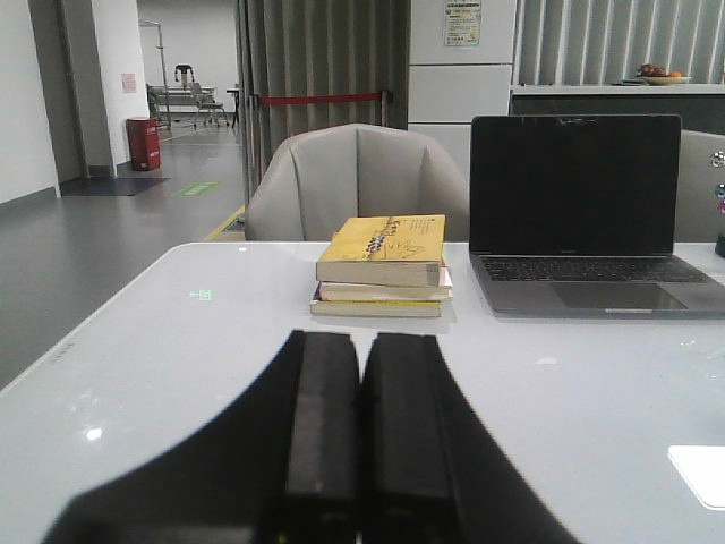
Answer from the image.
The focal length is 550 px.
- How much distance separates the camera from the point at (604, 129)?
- In camera coordinates, the point at (604, 129) has a depth of 31.1 in.
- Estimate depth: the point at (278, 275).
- The depth of the point at (278, 275) is 30.3 in.
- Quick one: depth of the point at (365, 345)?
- Measured from the camera, the point at (365, 345) is 22.6 in away.
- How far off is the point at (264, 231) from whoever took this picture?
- The camera's distance to the point at (264, 231) comes out to 41.7 in.
